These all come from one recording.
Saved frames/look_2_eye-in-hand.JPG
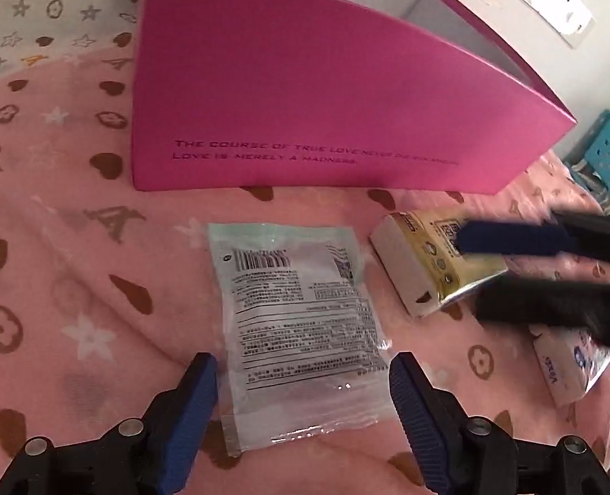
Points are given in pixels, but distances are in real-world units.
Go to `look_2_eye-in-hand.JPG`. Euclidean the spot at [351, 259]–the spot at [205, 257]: 63 millimetres.
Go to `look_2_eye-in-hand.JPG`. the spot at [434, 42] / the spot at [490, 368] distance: 155 millimetres.
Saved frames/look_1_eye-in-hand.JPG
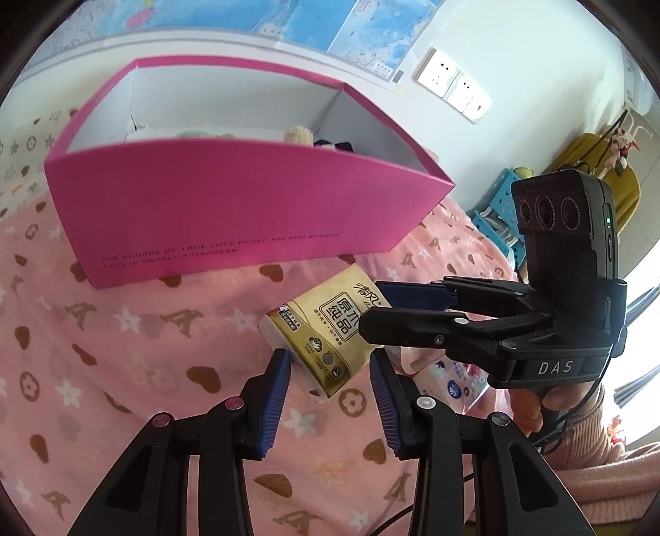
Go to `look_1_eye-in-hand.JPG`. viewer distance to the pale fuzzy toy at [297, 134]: 171 millimetres.
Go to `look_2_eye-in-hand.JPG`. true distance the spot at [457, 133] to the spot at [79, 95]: 222 millimetres.
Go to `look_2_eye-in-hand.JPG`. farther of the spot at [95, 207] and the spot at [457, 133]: The spot at [457, 133].
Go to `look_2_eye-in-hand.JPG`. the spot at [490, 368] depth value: 154 millimetres.
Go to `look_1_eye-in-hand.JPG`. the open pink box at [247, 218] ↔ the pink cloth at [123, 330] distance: 101 millimetres.
